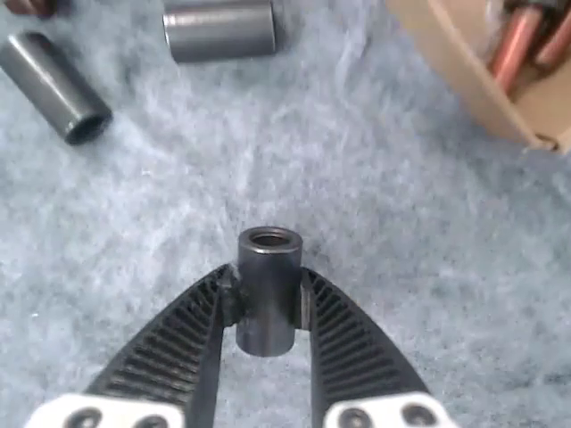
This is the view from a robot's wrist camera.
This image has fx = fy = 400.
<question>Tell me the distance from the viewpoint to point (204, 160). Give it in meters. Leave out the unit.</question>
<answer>0.149</answer>
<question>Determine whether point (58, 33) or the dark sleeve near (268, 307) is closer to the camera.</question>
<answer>dark sleeve near (268, 307)</answer>
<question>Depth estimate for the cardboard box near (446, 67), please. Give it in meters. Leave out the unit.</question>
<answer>0.133</answer>
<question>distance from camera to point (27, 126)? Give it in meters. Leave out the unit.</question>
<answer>0.143</answer>
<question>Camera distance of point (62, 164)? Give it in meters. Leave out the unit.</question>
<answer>0.147</answer>
